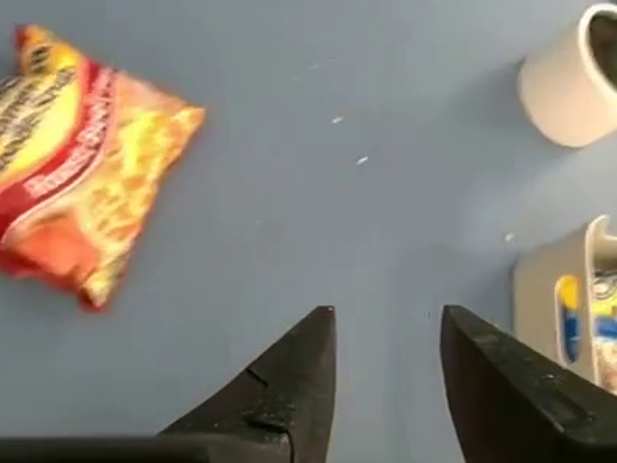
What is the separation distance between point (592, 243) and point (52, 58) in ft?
1.19

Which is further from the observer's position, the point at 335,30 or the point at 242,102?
the point at 335,30

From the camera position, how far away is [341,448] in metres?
0.31

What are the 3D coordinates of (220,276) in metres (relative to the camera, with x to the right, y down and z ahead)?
(-0.053, 0.028, 0.317)

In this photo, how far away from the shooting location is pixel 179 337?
30.1 cm

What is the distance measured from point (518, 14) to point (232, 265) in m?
0.37

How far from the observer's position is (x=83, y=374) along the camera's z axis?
0.917 feet

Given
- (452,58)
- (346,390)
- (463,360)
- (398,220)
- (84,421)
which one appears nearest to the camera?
(463,360)

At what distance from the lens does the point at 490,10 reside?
0.46 meters

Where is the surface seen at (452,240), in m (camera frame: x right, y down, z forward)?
(0.111, 0.007, 0.381)

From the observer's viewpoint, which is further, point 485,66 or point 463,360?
point 485,66

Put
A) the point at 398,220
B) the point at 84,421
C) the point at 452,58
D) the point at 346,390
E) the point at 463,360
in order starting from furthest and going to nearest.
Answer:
the point at 452,58, the point at 398,220, the point at 346,390, the point at 84,421, the point at 463,360

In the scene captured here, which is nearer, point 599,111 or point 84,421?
point 84,421

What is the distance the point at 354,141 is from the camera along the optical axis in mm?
375

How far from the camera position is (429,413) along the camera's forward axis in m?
0.34

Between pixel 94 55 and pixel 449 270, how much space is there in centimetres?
27.9

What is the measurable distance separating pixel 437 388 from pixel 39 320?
0.25 meters

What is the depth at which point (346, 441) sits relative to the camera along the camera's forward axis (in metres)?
0.31

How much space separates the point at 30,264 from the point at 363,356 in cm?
19.9

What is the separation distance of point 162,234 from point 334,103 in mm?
158

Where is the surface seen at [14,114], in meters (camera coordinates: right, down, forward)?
(-0.140, -0.056, 0.257)

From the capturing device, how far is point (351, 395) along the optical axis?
322 mm

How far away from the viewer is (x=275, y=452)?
0.05 meters
